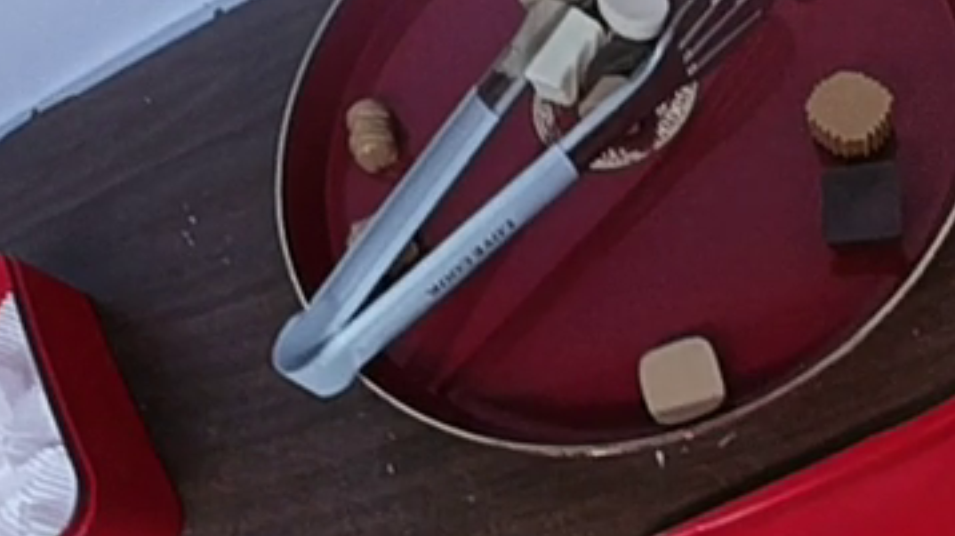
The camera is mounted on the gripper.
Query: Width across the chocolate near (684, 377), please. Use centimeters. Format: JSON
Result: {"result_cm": 2.8}
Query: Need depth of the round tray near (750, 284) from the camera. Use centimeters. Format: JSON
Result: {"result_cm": 30.4}
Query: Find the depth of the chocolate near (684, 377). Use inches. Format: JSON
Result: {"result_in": 11.4}
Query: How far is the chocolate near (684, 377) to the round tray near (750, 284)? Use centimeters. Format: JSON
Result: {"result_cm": 4.2}
